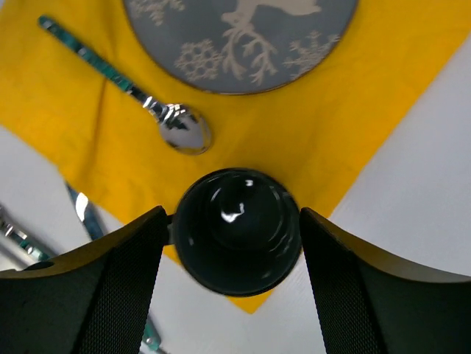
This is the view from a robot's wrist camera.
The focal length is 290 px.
If the robot picked up the yellow cloth at x=311, y=132, it would carry it to the spoon at x=184, y=128 by moving it to the left in the frame.
To align with the gripper, the knife at x=85, y=210 must be shifted in the image frame to the right.
From the camera's view, relative to the knife at x=85, y=210, the dark cup at x=236, y=237 is on the right.
The gripper backs away from the grey deer-print plate at x=221, y=46 by moving to the right.
Along the image's vertical axis, the grey deer-print plate at x=221, y=46 is displaced from the knife at x=85, y=210 in this direction: up.
The way the grey deer-print plate at x=221, y=46 must go, vertically in the frame, to land at the dark cup at x=236, y=237 is down.
For the yellow cloth at x=311, y=132 versus the grey deer-print plate at x=221, y=46 in the camera frame, the vertical direction is down.
